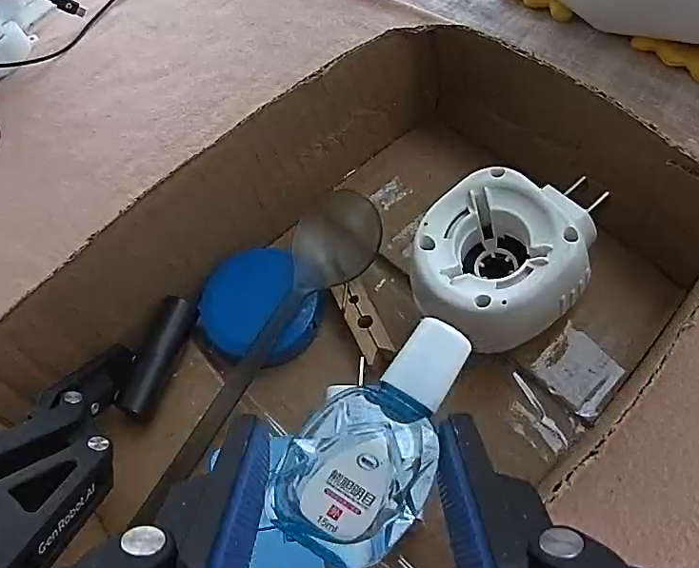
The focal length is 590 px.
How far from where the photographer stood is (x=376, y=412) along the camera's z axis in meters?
0.119

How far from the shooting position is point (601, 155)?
0.223 m

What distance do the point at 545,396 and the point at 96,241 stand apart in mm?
179

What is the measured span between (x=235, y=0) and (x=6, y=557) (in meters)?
0.388

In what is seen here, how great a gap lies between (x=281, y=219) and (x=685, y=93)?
0.244 metres

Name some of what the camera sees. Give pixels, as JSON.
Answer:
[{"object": "clear blue eye-drop bottle", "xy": [363, 475]}]

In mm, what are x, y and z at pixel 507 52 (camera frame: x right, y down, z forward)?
(67, -98, 229)

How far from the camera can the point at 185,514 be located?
0.086 metres

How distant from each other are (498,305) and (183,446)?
12.8cm

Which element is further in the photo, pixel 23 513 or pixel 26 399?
pixel 26 399

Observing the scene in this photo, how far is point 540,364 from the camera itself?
0.711 ft

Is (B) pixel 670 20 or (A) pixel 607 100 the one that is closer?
(A) pixel 607 100

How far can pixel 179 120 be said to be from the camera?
1.077 ft

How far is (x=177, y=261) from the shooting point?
23.8cm

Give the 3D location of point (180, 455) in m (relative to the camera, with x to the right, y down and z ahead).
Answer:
(-0.065, 0.066, 0.213)

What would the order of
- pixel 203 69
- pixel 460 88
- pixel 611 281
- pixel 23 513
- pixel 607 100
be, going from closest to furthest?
pixel 23 513, pixel 607 100, pixel 611 281, pixel 460 88, pixel 203 69

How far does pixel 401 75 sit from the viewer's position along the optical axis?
264 millimetres

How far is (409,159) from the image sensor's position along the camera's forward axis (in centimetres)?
27.9
